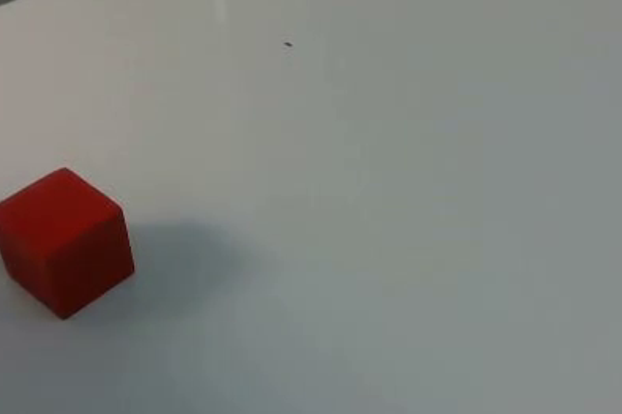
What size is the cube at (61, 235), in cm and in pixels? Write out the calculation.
Real span ≈ 6.7 cm
Edge pixels: (32, 183), (97, 297)
Apparent span = √((97 − 32)² + (297 − 183)²) = 131 px
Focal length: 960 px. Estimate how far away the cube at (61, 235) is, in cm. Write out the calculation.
Distance from the camera = focal length × real span ÷ apparent span = 960 × 6.7 ÷ 131 = 49.1 cm
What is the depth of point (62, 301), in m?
0.498
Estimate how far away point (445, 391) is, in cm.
47.6
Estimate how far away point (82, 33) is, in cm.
68.3
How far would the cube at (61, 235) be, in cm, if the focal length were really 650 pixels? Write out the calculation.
Distance from the camera = focal length × real span ÷ apparent span = 650 × 6.7 ÷ 131 = 33.2 cm
